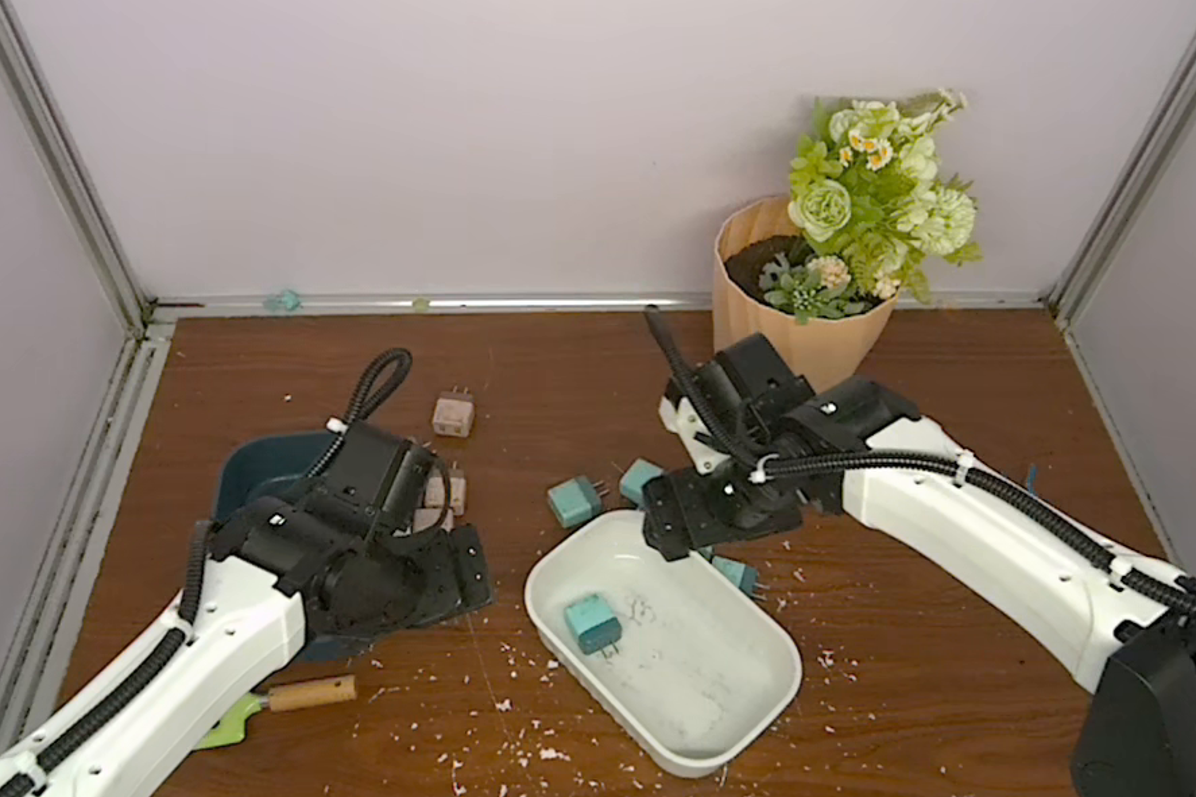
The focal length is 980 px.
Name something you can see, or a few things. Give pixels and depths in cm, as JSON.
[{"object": "brown plug far single", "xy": [452, 411], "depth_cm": 110.0}, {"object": "green artificial flower plant", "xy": [873, 211], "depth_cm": 93.4}]
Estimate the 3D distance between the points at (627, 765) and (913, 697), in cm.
27.8
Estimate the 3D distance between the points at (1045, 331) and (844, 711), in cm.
62.7
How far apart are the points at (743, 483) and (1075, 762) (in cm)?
27.8
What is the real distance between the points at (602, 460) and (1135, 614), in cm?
64.7
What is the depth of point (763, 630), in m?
0.89
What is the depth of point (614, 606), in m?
0.97
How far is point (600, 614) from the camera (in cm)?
93.7
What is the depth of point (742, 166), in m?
1.09
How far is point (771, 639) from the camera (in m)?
0.89
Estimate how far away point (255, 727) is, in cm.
89.7
